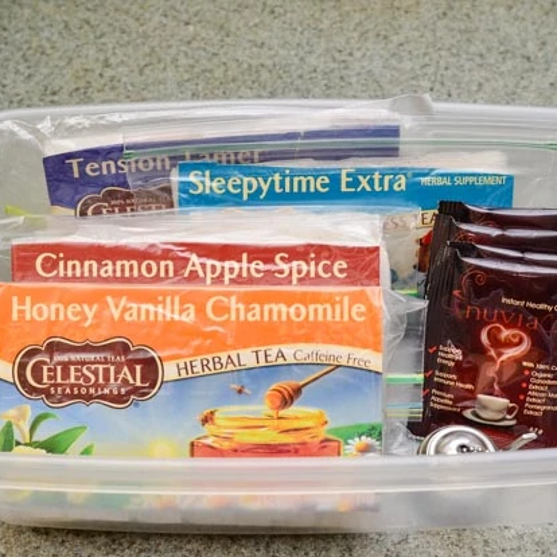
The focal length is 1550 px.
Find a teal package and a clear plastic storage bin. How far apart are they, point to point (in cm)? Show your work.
Teal package: at (337, 187), depth ≈ 58.0 cm
Clear plastic storage bin: at (300, 491), depth ≈ 49.9 cm
Difference across the image ≈ 10.6 cm
Depth difference = 58.0 - 49.9 = 8.1 cm
Straight-line distance = sqrt(difference across the image^2 + depth difference^2) = sqrt(10.6^2 + 8.1^2) = 13.3 cm
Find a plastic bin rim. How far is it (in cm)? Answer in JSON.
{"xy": [359, 476], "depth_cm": 49.8}
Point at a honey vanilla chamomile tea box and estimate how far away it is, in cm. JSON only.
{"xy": [187, 359], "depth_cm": 53.1}
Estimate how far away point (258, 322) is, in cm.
53.3
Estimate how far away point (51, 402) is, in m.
0.53
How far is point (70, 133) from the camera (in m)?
0.59
